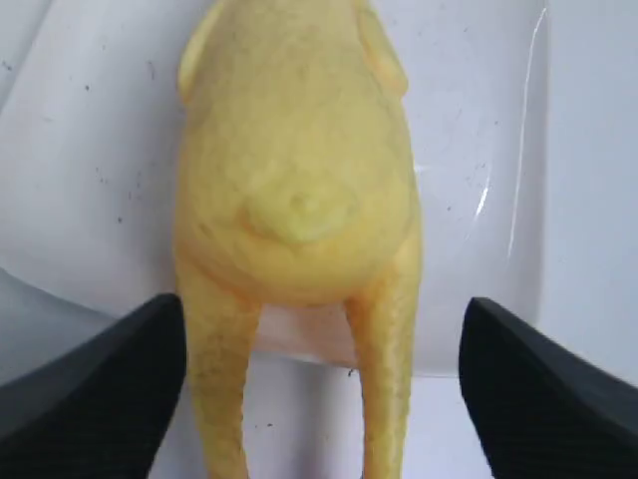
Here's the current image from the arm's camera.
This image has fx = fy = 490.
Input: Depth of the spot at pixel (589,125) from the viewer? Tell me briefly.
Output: 28.6 cm from the camera.
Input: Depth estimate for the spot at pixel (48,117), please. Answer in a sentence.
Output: It's roughly 21.2 cm from the lens.
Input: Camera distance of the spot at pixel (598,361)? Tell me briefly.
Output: 24.2 cm or so.
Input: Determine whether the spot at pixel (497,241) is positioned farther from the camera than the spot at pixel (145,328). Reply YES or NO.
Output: YES
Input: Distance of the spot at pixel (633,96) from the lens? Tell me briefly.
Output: Close to 30.0 cm.
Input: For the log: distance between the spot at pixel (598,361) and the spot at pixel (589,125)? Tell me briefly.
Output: Best guess: 13.3 cm.
